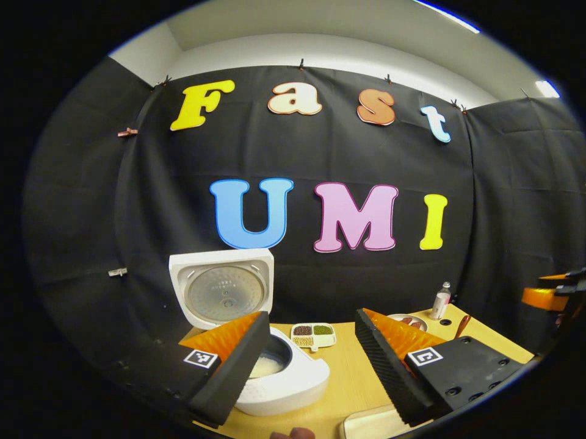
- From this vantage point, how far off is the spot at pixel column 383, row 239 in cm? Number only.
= 74.5
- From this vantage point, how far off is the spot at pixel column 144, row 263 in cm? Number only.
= 70.7
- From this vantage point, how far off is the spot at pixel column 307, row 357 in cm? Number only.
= 34.7
